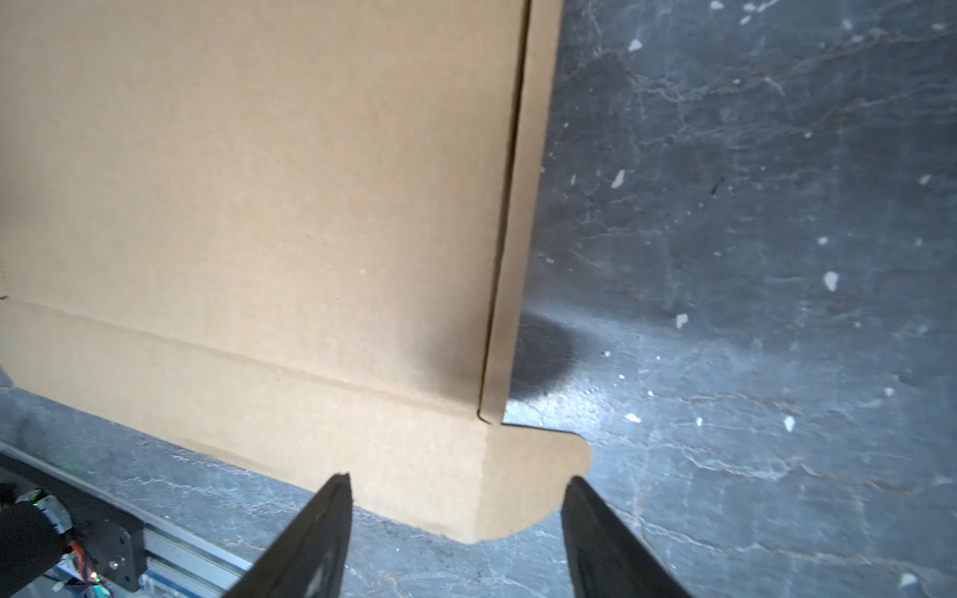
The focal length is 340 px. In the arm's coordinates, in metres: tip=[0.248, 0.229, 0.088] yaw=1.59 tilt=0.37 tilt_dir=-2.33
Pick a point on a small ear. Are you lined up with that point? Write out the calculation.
Small ear: at (520, 472)
Going straight down, the gripper lands at: (489, 419)
Error right in the image ~ 0.013 m
Error up in the image ~ -0.021 m
Image right, in the arm's axes = (cos(yaw), sin(yaw)) = (cos(1.59), sin(1.59)) = (-0.019, 1.000)
Image up, in the arm's axes = (-sin(yaw), cos(yaw)) = (-1.000, -0.019)
Move = error right * image right + error up * image up = 0.013 * (-0.019, 1.000) + (-0.021) * (-1.000, -0.019) = (0.021, 0.013) m
Target = tip + move = (0.248, 0.229) + (0.021, 0.013) = (0.269, 0.242) m
Length of the move = sqrt(0.021**2 + 0.013**2) = 0.025 m
Lined up (within 0.02 m)? 0.025 >= 0.02, so no
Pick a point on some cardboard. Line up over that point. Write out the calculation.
Cardboard: at (270, 169)
Going straight down, the gripper lands at: (489, 419)
Error right in the image ~ -0.081 m
Error up in the image ~ 0.088 m
Image right, in the arm's axes = (cos(yaw), sin(yaw)) = (cos(1.59), sin(1.59)) = (-0.019, 1.000)
Image up, in the arm's axes = (-sin(yaw), cos(yaw)) = (-1.000, -0.019)
Move = error right * image right + error up * image up = -0.081 * (-0.019, 1.000) + 0.088 * (-1.000, -0.019) = (-0.086, -0.083) m
Target = tip + move = (0.248, 0.229) + (-0.086, -0.083) = (0.162, 0.146) m
Length of the move = sqrt((-0.086)**2 + (-0.083)**2) = 0.120 m
Lined up to begin with (within 0.02 m)? 0.120 >= 0.02, so no
